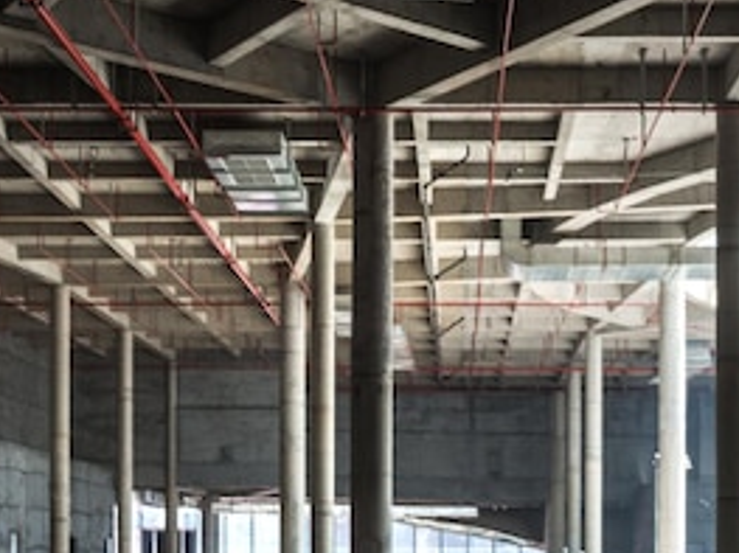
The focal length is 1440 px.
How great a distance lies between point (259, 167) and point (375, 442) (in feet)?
16.9

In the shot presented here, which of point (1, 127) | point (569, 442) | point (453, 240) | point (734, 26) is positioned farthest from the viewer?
point (569, 442)

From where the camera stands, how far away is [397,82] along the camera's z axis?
2325 cm

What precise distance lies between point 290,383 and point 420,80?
46.0 ft

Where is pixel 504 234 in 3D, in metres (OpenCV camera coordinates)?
(3.14, -0.97, 33.49)

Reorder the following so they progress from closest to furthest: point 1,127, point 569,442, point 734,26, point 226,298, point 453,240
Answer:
point 734,26 → point 1,127 → point 453,240 → point 226,298 → point 569,442

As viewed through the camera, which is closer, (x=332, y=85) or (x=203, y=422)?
(x=332, y=85)

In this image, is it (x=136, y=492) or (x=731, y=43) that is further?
(x=136, y=492)

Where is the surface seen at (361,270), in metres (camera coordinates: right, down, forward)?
(-0.13, -0.08, 22.72)

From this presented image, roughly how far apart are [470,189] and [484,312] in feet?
45.6

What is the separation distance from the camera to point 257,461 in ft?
185

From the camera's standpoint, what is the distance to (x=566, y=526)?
55704 mm

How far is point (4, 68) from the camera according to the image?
79.5 feet

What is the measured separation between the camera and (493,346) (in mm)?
52071

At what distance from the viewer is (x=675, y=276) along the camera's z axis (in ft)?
115

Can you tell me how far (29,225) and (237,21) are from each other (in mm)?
15685

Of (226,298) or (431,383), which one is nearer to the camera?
(226,298)

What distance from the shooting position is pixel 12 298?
44588 mm

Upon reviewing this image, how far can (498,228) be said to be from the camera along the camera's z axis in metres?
34.6

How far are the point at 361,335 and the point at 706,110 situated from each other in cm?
670

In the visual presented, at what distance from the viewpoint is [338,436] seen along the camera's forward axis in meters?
57.8

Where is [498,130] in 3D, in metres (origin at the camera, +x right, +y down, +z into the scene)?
(2.29, -2.57, 25.58)

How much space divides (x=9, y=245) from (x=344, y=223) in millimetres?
9006
